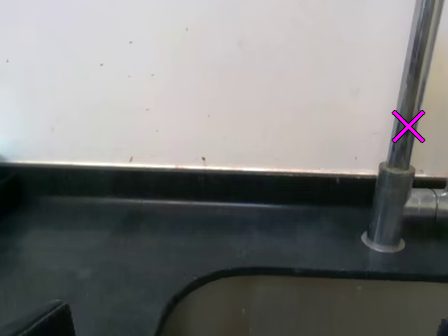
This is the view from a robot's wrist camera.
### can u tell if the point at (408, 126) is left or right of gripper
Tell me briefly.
The point at (408, 126) lies to the gripper's right.

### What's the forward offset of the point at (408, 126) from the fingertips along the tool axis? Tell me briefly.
The axial distance from the jaws to the point at (408, 126) is 289 mm.

